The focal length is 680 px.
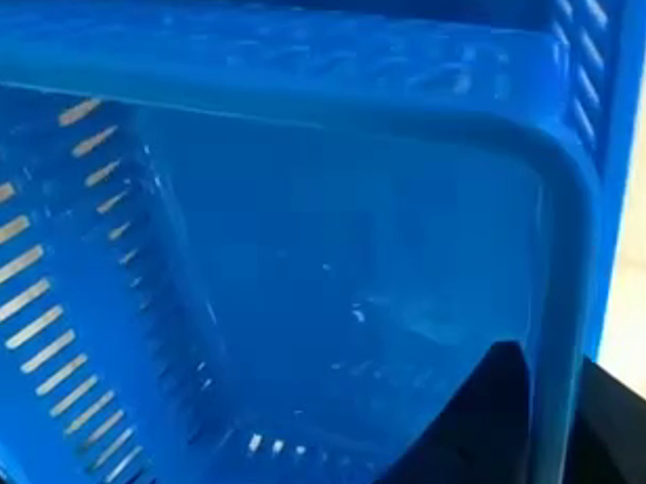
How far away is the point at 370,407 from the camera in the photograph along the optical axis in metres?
0.203

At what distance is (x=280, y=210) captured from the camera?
0.582 feet

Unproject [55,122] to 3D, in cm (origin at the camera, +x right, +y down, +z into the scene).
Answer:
(-5.5, -2.5, 15.9)

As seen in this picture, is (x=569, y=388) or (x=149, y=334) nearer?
(x=569, y=388)

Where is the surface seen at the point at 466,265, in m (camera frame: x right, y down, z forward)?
(0.035, 0.006, 0.161)

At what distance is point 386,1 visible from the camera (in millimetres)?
136

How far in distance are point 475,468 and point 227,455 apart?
0.554 ft

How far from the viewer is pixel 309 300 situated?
0.625ft

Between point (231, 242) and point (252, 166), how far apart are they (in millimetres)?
25

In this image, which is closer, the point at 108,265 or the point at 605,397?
the point at 605,397

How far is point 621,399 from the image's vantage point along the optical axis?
0.077 metres

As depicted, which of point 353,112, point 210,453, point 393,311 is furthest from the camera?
point 210,453

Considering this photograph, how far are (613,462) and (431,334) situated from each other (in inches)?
4.54

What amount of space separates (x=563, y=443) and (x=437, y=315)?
0.324 feet

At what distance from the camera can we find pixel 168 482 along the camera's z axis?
0.671 feet

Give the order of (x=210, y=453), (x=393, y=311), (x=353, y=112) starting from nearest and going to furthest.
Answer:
(x=353, y=112), (x=393, y=311), (x=210, y=453)

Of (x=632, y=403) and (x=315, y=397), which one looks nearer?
(x=632, y=403)

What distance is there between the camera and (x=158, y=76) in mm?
73

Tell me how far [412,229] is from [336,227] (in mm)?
20

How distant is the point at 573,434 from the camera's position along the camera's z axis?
0.243ft

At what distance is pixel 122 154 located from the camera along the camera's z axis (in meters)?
0.176

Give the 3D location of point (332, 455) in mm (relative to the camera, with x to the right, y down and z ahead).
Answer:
(4, 66, 212)

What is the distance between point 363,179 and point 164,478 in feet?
0.347
